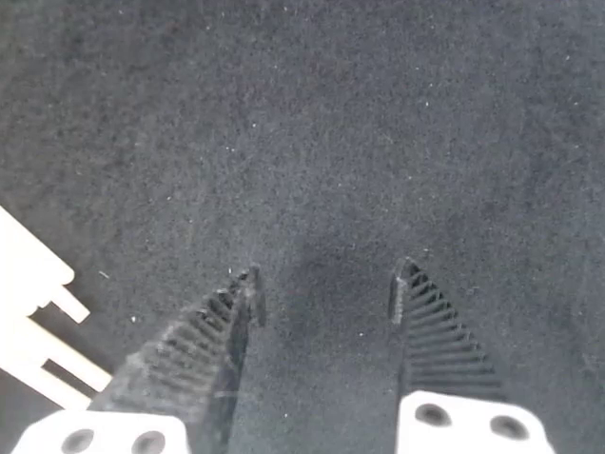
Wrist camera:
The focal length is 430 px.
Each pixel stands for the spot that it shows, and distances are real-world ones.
As the crow flies, the spot at (69, 174) to the spot at (42, 284) is 1.5 in.
The estimated depth of the spot at (345, 251) from the camera is 5.9 in.
The spot at (486, 251) and the spot at (111, 435) are 5.0 in apart.
The picture puts the spot at (69, 174) at a depth of 5.5 in.
Ranking the spot at (111, 435) and the spot at (44, 180) by depth, the farther comes out as the spot at (44, 180).
The estimated depth of the spot at (263, 421) from the camera is 6.1 in.
In camera coordinates, the spot at (486, 251) has a depth of 6.0 in.
